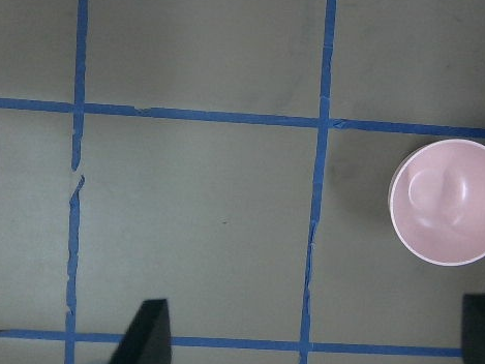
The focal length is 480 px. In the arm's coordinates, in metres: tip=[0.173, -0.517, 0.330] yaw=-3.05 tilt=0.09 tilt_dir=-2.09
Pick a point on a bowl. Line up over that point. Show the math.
Bowl: at (453, 190)
Going straight down, the gripper lands at: (274, 183)
Offset right in the image ≈ 0.183 m
Offset up in the image ≈ -0.012 m
Image right, in the arm's axes = (cos(yaw), sin(yaw)) = (cos(-3.05), sin(-3.05)) = (-0.996, -0.091)
Image up, in the arm's axes = (-sin(yaw), cos(yaw)) = (0.091, -0.996)
Move = offset right × image right + offset up × image up = 0.183 × (-0.996, -0.091) + (-0.012) × (0.091, -0.996) = (-0.183, -0.005) m
New position = tip + move = (0.173, -0.517) + (-0.183, -0.005) = (-0.010, -0.522) m
Length of the move = √((-0.183)² + (-0.005)²) = 0.183 m
Lined up before moving (within 0.02 m)? 0.183 ≥ 0.02, so no
